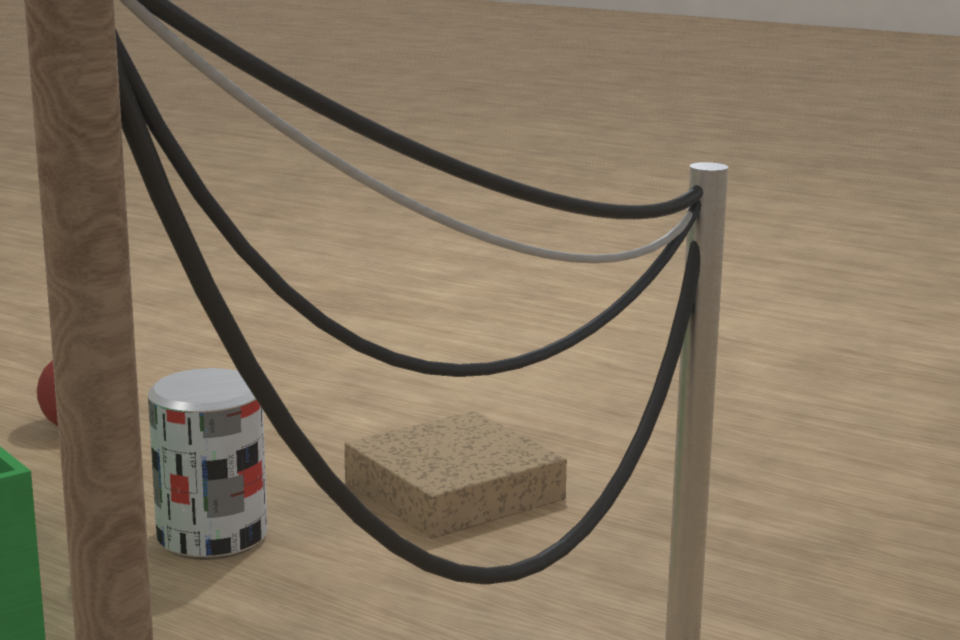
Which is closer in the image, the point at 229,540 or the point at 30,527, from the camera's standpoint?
the point at 30,527

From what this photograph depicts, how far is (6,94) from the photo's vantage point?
2748 millimetres

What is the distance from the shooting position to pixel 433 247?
1763mm

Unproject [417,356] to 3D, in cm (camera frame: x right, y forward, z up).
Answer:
(-5.7, 139.6, -3.3)

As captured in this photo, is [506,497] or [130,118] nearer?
[130,118]

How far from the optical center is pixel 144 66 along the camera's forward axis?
3089 millimetres

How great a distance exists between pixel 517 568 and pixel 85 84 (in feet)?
1.012

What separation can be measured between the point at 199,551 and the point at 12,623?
6.40 inches

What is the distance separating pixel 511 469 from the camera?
106.9 centimetres

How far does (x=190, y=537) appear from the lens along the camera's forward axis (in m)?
0.994

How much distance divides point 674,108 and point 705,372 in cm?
200.2

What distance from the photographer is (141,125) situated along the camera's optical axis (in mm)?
464

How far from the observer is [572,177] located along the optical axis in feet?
6.985

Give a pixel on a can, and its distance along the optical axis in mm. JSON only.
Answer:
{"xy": [207, 464], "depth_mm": 978}

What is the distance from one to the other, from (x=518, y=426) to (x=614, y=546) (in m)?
0.225

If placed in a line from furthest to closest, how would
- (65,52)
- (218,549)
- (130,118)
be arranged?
(218,549) → (130,118) → (65,52)

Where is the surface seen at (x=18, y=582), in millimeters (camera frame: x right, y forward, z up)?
(-257, 851, -146)

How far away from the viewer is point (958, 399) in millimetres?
1302
